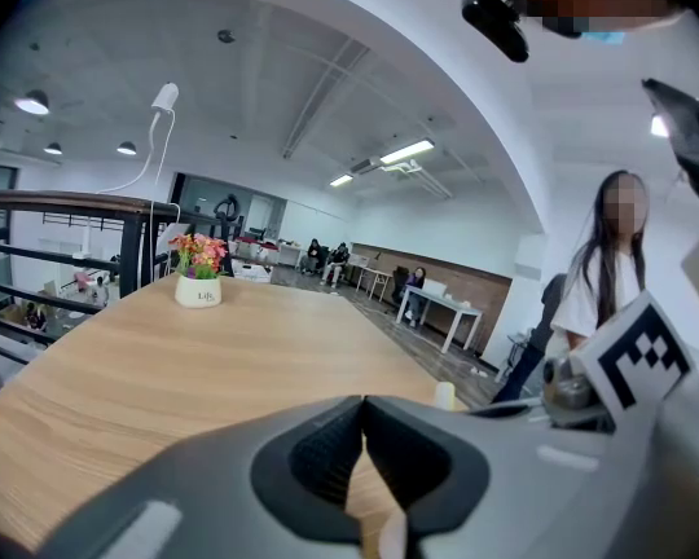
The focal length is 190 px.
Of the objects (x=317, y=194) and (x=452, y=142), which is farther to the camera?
(x=317, y=194)

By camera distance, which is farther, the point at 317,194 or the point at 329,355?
the point at 317,194

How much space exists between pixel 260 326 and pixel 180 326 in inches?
7.51

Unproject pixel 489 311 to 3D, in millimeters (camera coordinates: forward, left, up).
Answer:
(2705, -2268, -477)

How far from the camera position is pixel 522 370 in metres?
1.073

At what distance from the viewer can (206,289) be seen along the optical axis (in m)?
0.468

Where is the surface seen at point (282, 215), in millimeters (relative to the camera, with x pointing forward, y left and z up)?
(5082, 1796, 1750)

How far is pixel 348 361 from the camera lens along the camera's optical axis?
0.425m

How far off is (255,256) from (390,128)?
3.158 metres

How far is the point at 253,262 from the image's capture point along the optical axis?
1607 mm

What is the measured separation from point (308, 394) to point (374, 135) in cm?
426.7

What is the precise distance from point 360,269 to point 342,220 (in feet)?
5.230

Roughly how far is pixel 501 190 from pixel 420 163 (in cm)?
161.4

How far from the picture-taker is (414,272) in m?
3.808

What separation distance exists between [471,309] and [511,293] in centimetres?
65.1

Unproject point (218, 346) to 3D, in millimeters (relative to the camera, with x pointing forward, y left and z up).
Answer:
(336, 265, -129)

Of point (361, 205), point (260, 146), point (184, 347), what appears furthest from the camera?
point (361, 205)

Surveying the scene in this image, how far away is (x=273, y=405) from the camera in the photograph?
244 millimetres

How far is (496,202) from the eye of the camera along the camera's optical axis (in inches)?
111.73

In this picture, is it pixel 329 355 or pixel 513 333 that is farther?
pixel 513 333

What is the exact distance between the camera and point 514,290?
2.294 m

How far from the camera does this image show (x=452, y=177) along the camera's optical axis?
3.466 meters

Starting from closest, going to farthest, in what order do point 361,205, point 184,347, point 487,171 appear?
1. point 184,347
2. point 487,171
3. point 361,205
